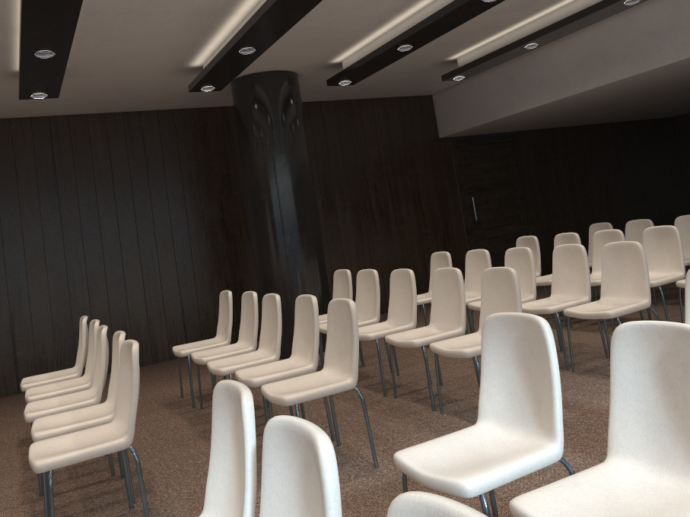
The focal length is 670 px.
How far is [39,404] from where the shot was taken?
14.8 ft

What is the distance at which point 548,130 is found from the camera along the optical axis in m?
11.3

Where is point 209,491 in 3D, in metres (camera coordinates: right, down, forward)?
(-0.43, 0.73, 2.24)

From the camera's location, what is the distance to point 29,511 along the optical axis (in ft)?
13.0

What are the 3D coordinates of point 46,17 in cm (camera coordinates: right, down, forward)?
(-191, -153, 406)

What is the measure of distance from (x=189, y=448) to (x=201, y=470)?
1.61ft

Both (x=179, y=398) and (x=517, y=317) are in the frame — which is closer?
(x=517, y=317)

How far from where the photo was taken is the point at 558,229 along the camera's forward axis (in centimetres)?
1133

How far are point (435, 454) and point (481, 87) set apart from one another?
754 cm

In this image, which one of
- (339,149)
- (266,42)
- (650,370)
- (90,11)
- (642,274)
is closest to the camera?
(650,370)

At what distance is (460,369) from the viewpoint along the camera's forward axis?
575cm

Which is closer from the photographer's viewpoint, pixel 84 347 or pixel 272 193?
pixel 84 347

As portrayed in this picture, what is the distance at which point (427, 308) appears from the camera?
31.7ft

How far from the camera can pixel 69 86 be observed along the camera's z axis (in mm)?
6630

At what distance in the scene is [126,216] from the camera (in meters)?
8.22

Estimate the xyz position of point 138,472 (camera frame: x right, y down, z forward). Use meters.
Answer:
(-0.98, 1.00, 3.30)

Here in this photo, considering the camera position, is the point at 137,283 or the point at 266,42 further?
the point at 137,283

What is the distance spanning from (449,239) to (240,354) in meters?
5.77

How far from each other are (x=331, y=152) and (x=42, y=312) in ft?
14.0

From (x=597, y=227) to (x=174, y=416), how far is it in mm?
5515

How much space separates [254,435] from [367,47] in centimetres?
552

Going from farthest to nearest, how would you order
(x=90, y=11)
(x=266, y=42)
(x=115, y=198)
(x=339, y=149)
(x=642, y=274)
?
(x=339, y=149)
(x=115, y=198)
(x=266, y=42)
(x=642, y=274)
(x=90, y=11)

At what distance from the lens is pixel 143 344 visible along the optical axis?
27.2 feet
